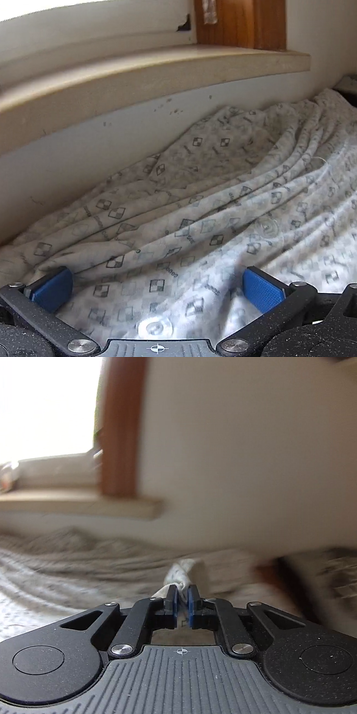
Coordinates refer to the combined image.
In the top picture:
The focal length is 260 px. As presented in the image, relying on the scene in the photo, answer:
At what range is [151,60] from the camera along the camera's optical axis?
199 mm

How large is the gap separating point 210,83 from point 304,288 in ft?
0.62

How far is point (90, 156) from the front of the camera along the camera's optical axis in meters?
0.21

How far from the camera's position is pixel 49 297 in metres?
0.10

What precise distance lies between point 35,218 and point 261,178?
0.19m

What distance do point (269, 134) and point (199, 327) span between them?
23.1cm

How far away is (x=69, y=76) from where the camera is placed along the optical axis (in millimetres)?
174

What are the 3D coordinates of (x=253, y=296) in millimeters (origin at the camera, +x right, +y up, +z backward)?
(40, -60, -123)

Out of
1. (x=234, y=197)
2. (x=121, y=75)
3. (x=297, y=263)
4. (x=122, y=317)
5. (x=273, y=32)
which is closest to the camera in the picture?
(x=122, y=317)

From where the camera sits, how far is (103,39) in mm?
275

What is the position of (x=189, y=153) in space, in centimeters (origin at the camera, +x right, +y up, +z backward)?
(1.2, 2.5, -26.2)

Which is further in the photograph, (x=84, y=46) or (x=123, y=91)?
(x=84, y=46)

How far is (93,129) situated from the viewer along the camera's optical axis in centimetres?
20.8

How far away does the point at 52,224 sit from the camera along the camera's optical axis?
0.545 ft

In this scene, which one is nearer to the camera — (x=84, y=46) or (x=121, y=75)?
(x=121, y=75)

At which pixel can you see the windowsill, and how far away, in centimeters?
(117, 78), 16.9 centimeters

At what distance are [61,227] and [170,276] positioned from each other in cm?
8.2

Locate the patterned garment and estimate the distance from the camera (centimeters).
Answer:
(187, 218), 17.8 centimeters

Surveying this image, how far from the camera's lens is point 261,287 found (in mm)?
115
